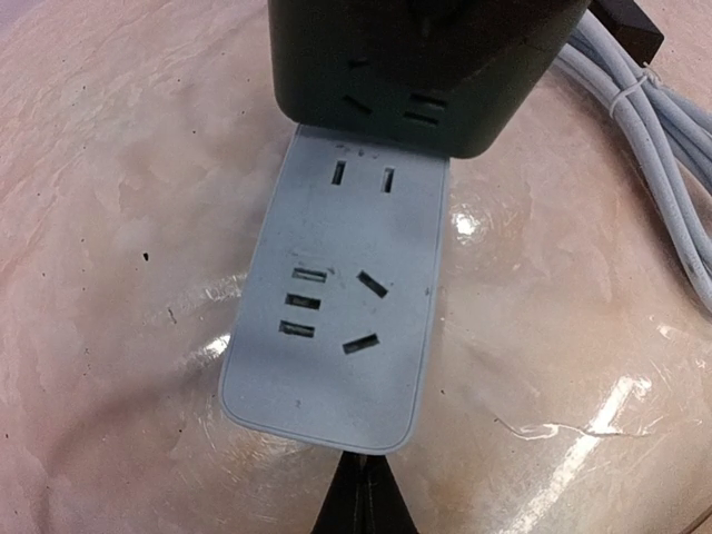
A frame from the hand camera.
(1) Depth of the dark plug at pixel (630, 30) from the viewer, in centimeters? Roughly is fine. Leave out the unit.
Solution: 14
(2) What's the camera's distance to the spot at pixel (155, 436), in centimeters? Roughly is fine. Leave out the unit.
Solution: 10
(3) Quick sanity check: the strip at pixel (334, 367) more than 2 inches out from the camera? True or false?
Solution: true
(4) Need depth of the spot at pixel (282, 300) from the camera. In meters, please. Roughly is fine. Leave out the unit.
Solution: 0.09
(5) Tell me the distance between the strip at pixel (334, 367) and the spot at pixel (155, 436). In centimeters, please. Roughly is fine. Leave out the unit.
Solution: 7
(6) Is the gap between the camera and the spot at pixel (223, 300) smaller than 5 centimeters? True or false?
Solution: false
